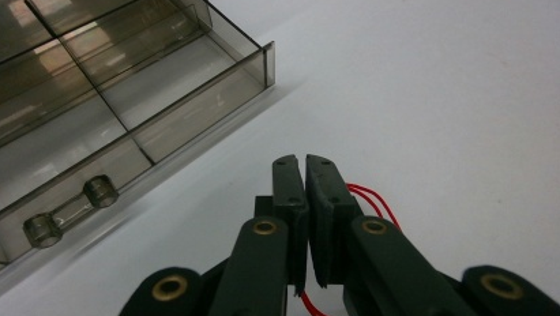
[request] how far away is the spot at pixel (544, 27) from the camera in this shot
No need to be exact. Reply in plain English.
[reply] Approximately 8 inches.
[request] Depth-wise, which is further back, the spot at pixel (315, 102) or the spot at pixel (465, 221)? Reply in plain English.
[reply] The spot at pixel (315, 102), by depth.
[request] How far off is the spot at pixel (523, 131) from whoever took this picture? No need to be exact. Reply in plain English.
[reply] It's roughly 6 inches from the lens.
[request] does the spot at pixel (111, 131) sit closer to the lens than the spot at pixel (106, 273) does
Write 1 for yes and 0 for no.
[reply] 0
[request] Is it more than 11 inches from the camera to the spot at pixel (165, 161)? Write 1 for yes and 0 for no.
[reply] 0
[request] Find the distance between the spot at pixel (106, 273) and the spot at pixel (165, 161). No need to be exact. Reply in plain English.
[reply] approx 2 inches
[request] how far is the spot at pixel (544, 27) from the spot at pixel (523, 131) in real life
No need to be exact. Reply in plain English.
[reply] Approximately 4 inches.
